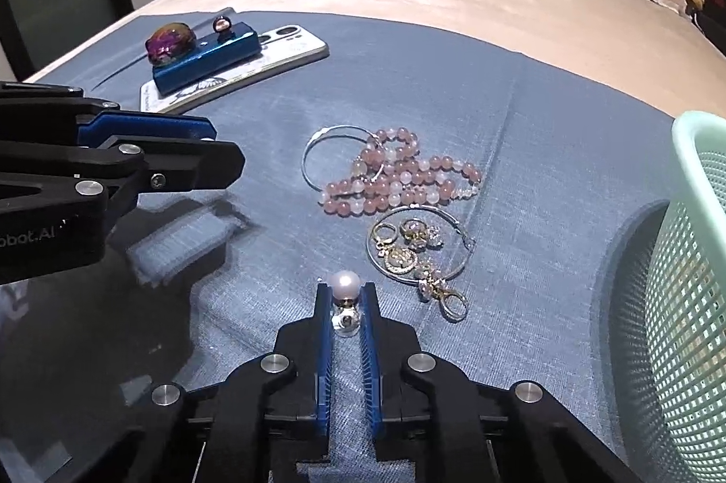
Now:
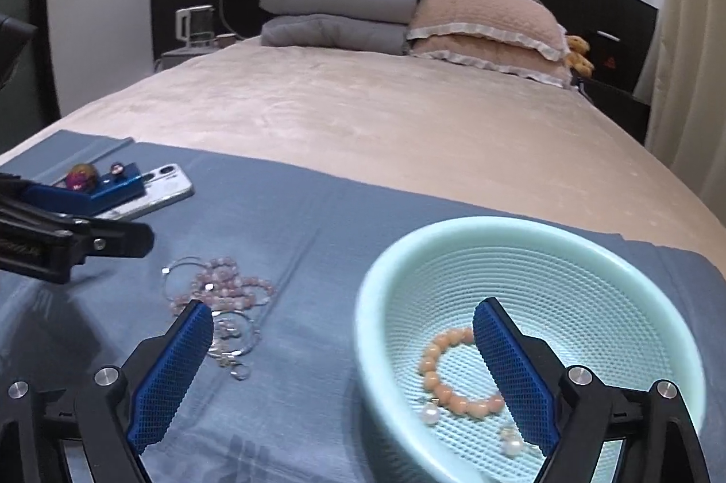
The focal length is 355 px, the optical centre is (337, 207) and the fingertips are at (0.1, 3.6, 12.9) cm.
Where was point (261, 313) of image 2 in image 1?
[467, 211]
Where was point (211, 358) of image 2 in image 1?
[406, 284]
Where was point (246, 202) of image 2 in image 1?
[405, 68]
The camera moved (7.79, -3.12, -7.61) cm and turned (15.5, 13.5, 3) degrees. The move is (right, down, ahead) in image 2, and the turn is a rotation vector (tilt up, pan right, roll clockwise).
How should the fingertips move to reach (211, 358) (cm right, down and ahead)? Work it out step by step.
Match in image 1: (406, 284)
Lens distortion: too large to triangulate
Estimated depth ≈ 20.1 cm
Right of the camera ≈ -8.0 cm
Down from the camera ≈ 9.6 cm
Offset = (right, down, depth) - fingertips = (-8.0, 9.6, 20.1) - (0.1, 3.6, 12.9) = (-8.1, 6.0, 7.2) cm
Would closing now pinch that exact spot? no
